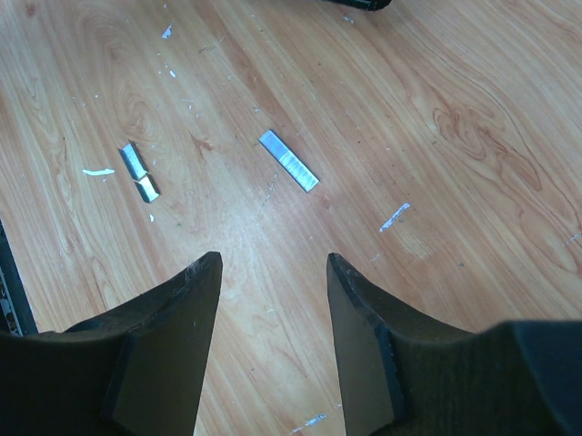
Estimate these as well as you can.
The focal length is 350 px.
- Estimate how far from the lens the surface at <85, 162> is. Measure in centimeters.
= 31.2
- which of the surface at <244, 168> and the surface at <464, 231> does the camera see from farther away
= surface at <244, 168>
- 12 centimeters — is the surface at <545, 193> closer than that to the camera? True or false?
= False
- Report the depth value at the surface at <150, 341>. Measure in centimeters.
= 7.4
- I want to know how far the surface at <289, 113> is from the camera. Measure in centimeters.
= 26.9
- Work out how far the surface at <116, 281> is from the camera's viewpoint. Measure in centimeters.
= 28.4
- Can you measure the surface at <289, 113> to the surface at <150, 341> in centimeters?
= 22.4
